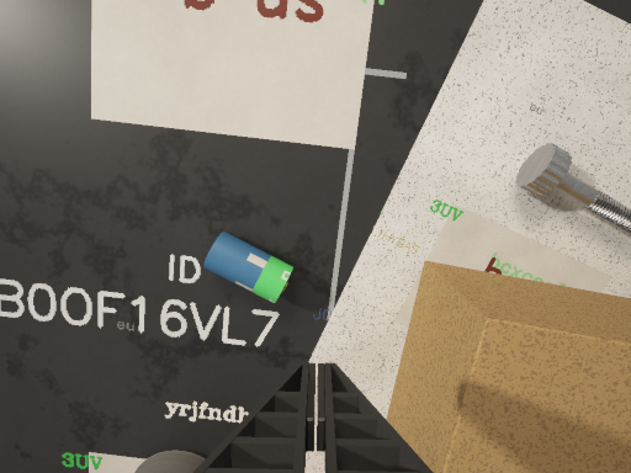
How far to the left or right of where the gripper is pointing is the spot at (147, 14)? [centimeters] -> left by 10.3
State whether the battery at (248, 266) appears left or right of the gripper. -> left
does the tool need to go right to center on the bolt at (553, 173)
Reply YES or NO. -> YES
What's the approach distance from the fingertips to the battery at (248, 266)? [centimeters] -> 11.7
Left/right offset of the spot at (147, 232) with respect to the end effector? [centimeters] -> left by 11.4
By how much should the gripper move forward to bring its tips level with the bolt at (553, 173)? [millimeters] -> 111
